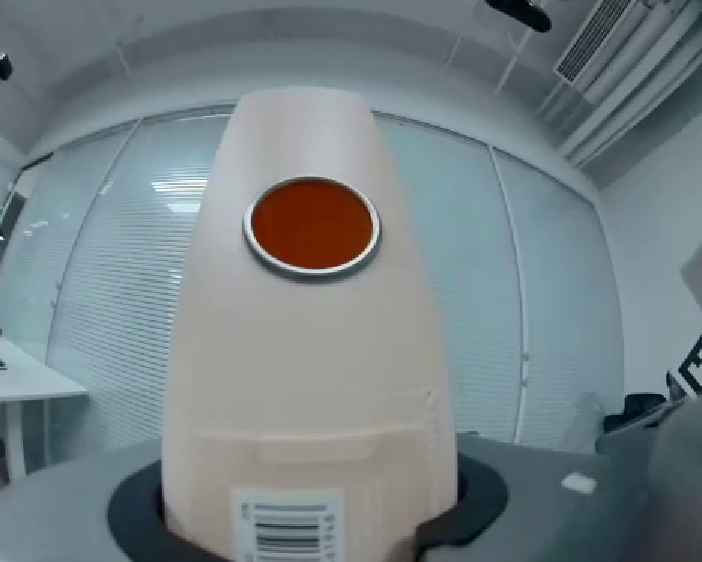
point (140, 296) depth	0.661m
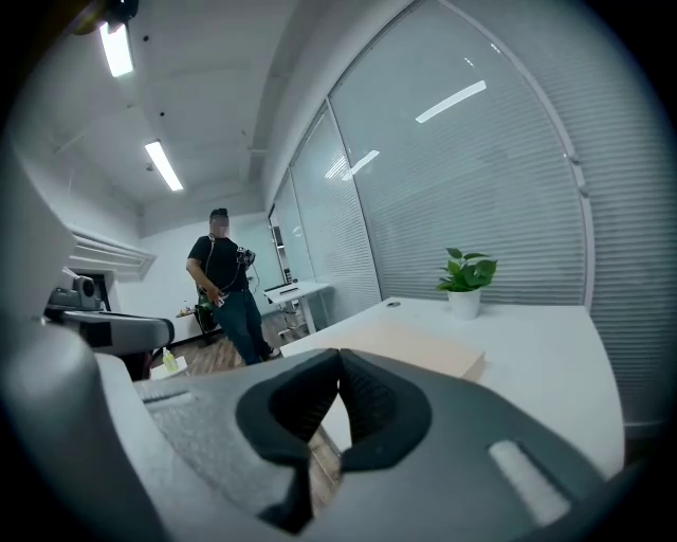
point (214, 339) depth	2.631m
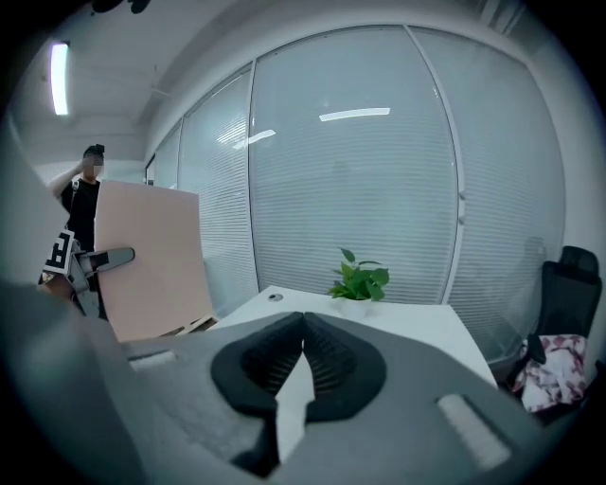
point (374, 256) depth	0.623m
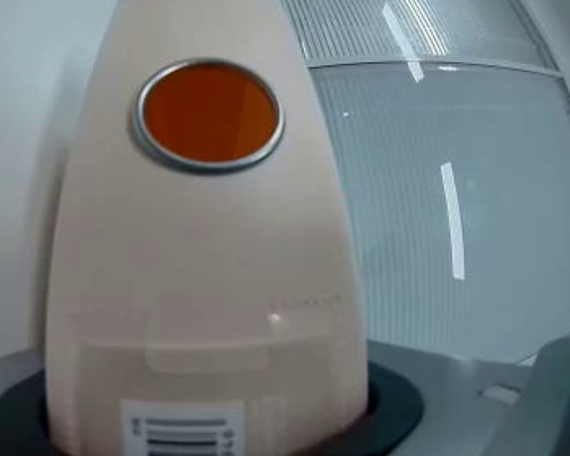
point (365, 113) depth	0.745m
